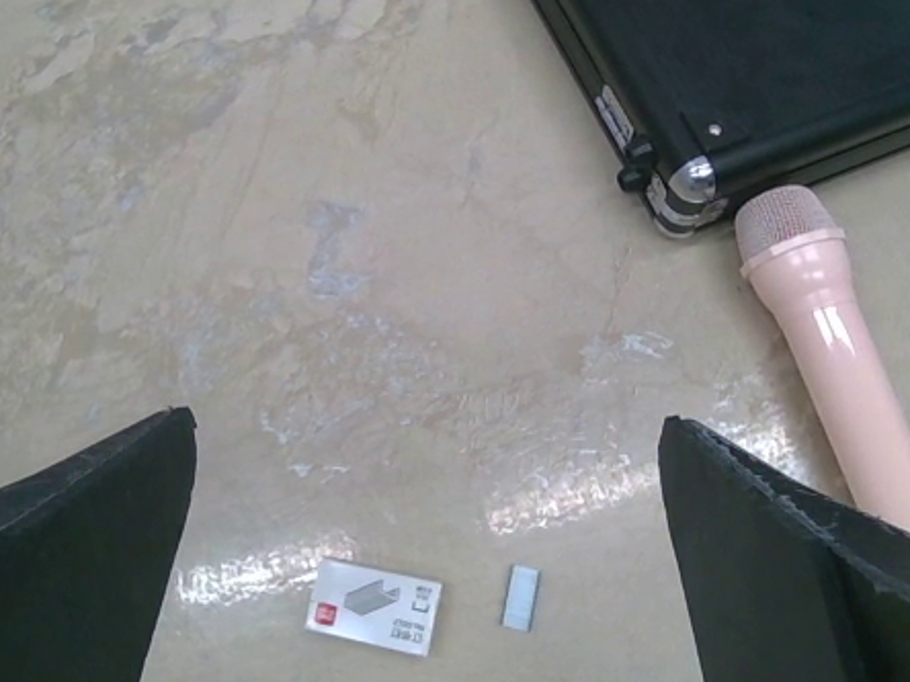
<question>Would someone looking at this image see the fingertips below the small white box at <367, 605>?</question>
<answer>no</answer>
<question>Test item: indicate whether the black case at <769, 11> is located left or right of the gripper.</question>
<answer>right</answer>
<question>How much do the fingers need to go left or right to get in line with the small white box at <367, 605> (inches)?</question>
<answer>1.4 inches to the left</answer>
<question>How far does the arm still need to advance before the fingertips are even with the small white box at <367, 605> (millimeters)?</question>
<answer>approximately 49 millimeters</answer>
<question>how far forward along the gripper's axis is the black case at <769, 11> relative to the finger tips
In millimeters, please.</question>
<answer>approximately 285 millimeters</answer>
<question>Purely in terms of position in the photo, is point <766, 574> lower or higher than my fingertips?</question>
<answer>lower</answer>
